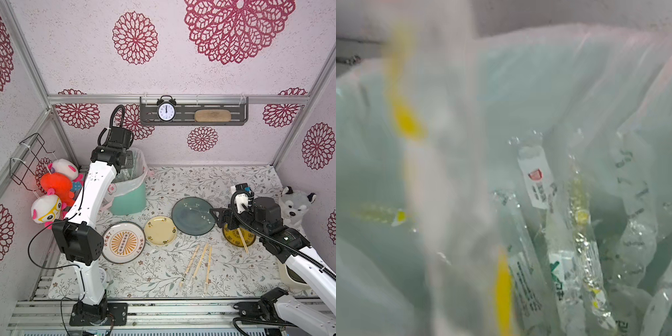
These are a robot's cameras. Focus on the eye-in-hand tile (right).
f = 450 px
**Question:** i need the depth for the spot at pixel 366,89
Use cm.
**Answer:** 17.5 centimetres

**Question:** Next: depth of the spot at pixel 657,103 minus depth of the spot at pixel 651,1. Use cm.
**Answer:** -20.0 centimetres

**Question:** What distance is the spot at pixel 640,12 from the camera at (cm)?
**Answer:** 37.9 centimetres

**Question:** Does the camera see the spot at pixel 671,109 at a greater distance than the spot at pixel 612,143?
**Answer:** no

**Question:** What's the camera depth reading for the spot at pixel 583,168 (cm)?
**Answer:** 21.1 centimetres

